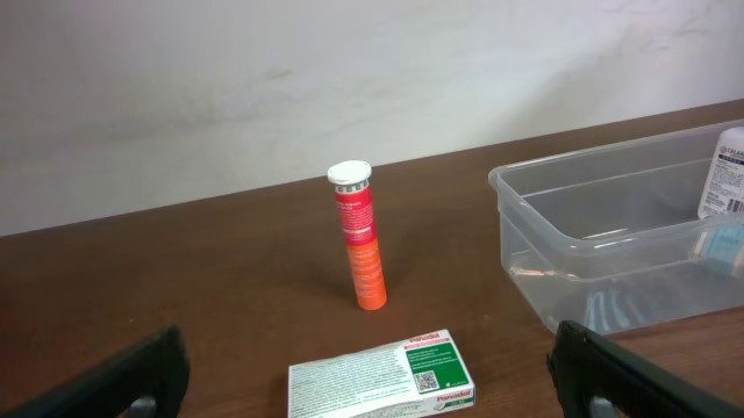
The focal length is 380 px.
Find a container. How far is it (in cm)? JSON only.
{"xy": [602, 226], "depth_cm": 38.8}
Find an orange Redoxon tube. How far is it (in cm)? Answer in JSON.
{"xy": [350, 173], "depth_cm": 28.6}
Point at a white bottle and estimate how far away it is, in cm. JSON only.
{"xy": [722, 201], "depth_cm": 35.5}
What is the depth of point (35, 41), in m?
0.49
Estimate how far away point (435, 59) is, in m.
0.57
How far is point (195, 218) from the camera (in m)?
0.56
